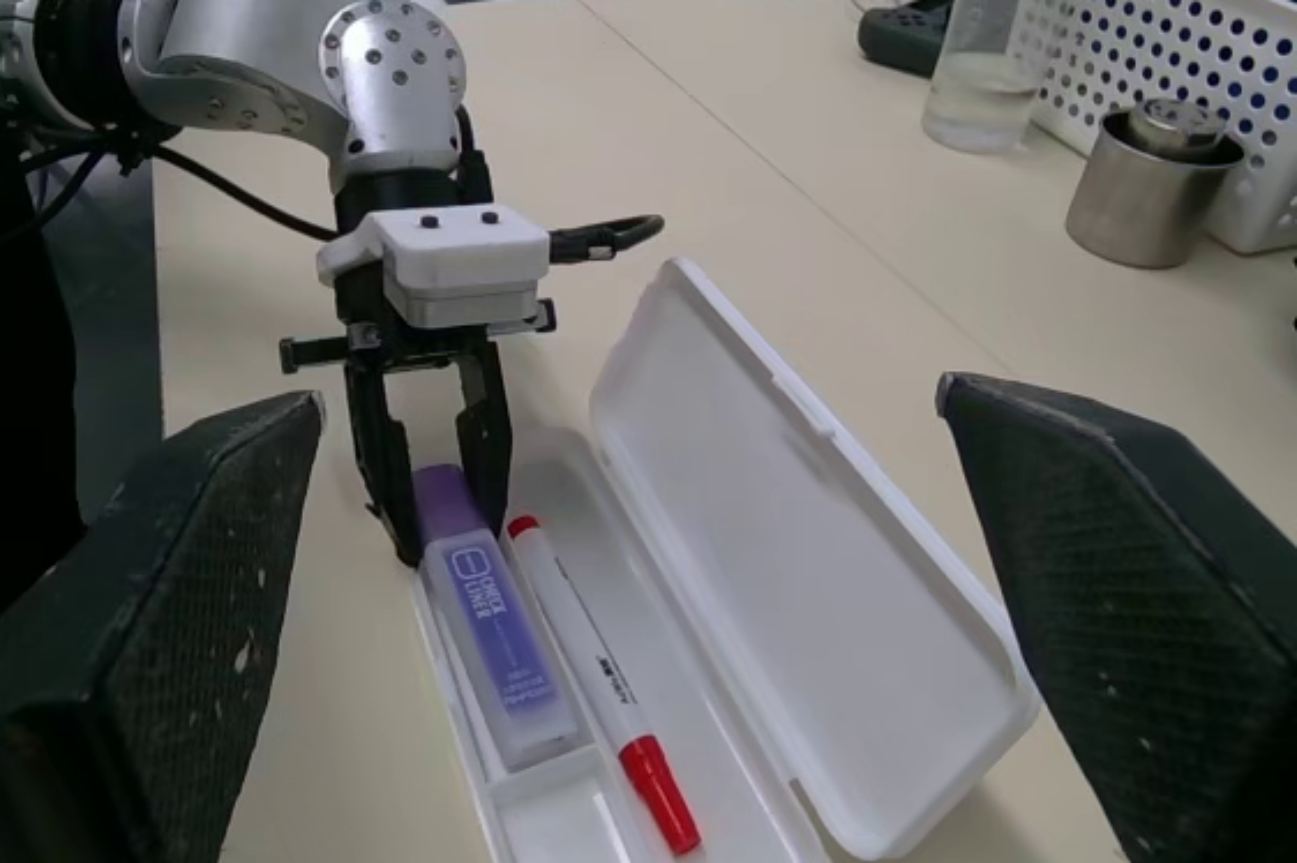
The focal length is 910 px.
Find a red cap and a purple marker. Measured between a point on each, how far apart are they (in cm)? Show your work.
Red cap: pixel (642, 755), depth ≈ 28.4 cm
Purple marker: pixel (504, 651), depth ≈ 30.2 cm
Difference across the image ≈ 5.1 cm
Depth difference = 30.2 - 28.4 = 1.8 cm
Total distance = √(difference across the image² + depth difference²) = √(5.1² + 1.8²) = 5.4 cm
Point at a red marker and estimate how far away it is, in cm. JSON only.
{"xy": [612, 698], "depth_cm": 29.7}
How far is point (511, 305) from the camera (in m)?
0.298
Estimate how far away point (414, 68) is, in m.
0.341
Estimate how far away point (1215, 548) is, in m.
0.064
